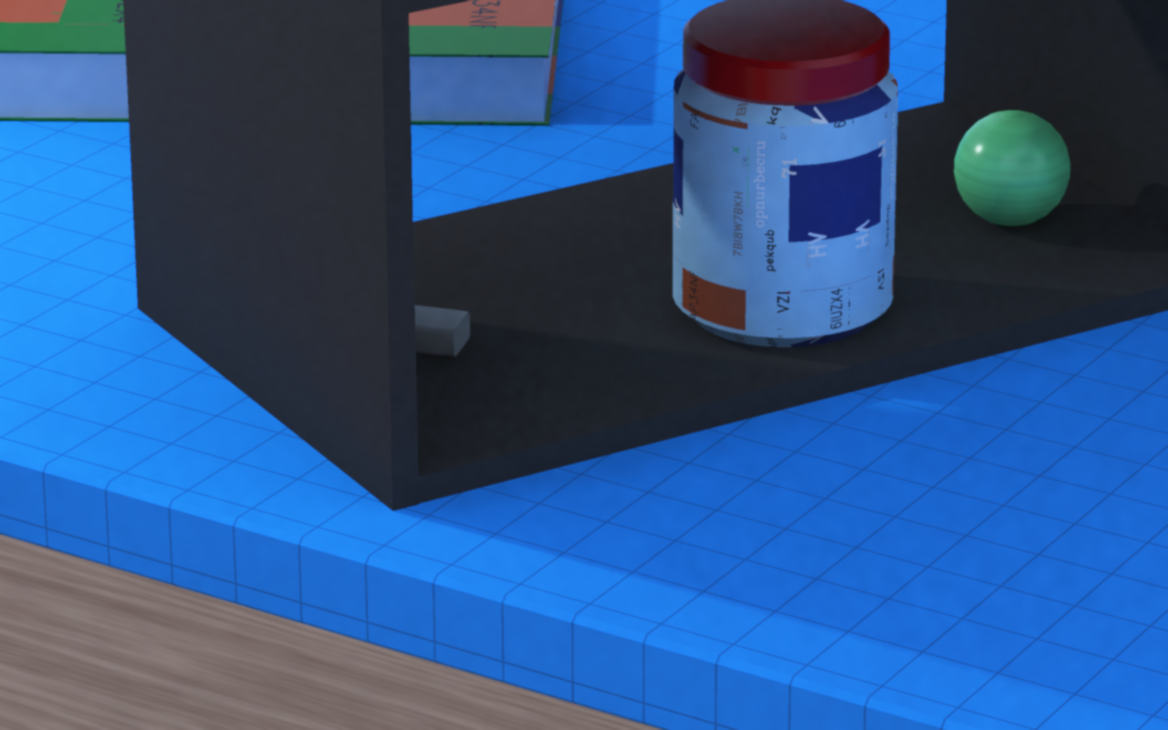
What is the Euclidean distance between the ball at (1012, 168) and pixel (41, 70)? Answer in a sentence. I get 0.37 metres.
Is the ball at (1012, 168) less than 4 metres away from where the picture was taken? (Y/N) Y.
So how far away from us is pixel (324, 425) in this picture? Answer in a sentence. I'd estimate 1.48 metres.
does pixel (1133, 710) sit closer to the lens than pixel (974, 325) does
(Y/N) Y.
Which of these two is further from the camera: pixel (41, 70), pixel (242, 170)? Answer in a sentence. Pixel (41, 70) is more distant.
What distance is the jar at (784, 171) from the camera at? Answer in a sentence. I'd say 1.51 metres.
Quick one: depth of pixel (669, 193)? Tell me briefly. 1.66 metres from the camera.
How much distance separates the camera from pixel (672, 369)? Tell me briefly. 1.53 metres or so.
